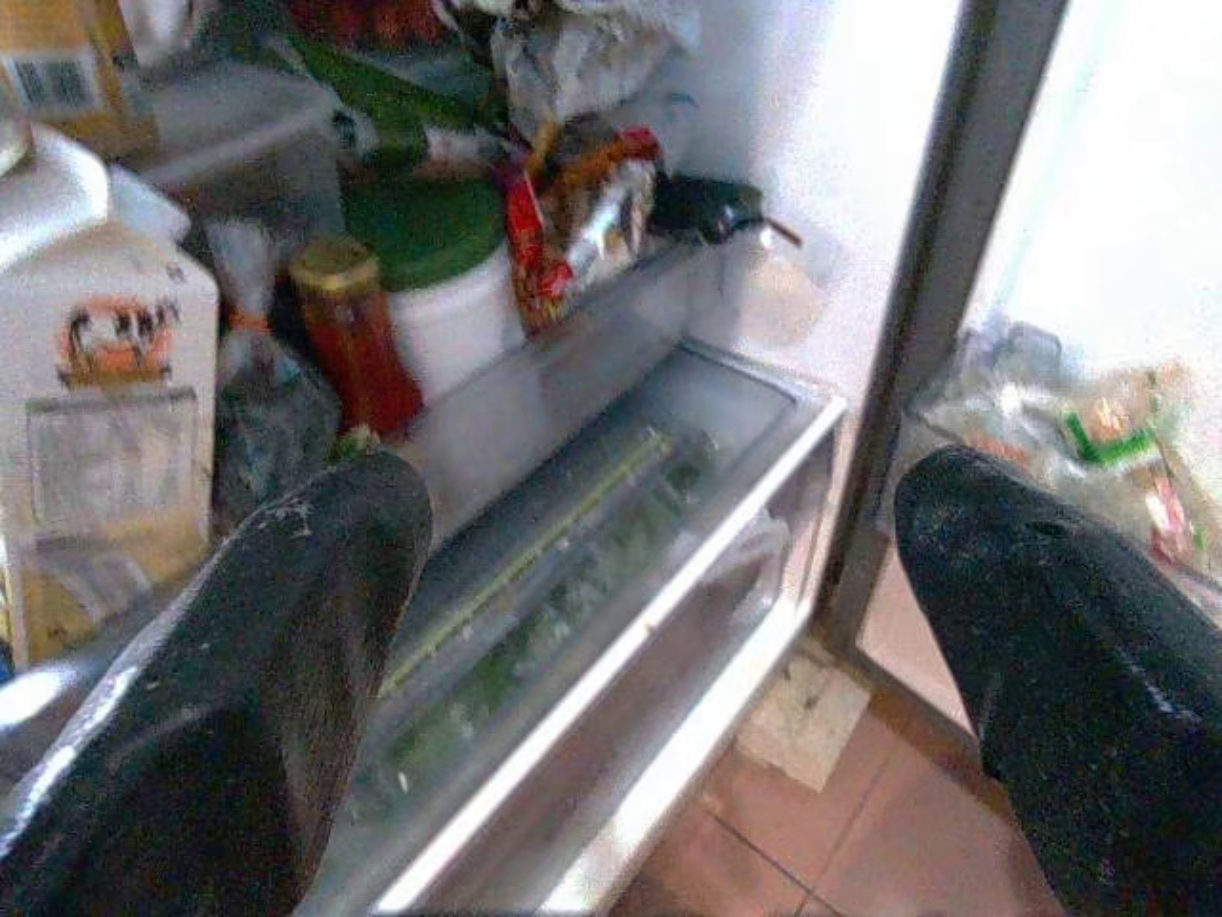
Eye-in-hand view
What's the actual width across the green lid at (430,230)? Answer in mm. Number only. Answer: 74
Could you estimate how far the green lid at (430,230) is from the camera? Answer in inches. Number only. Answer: 15.4
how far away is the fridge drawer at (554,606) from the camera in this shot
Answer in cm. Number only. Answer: 46.6
